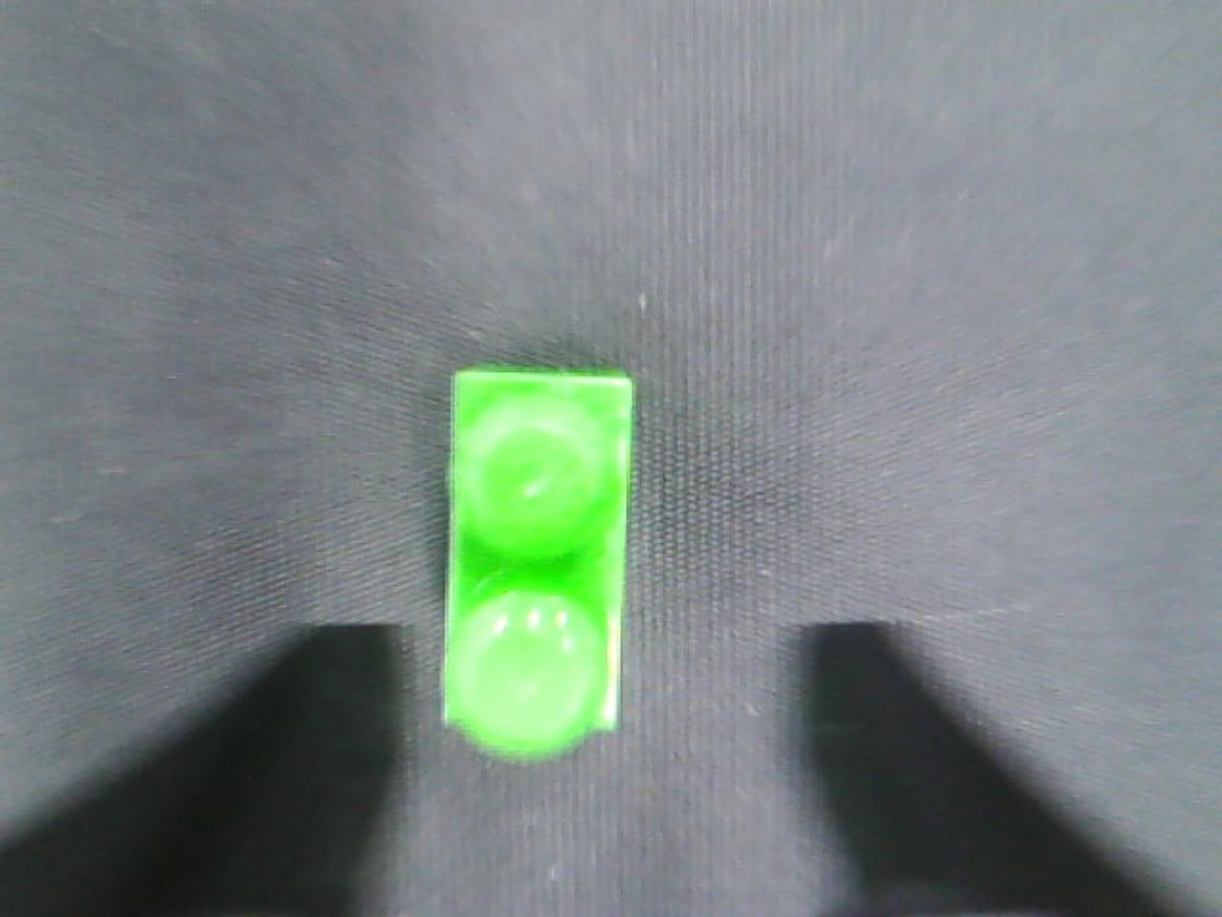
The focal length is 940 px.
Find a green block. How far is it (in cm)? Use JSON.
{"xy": [541, 457], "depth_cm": 15.5}
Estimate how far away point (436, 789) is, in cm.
20.9
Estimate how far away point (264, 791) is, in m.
0.079
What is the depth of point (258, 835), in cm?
7.4
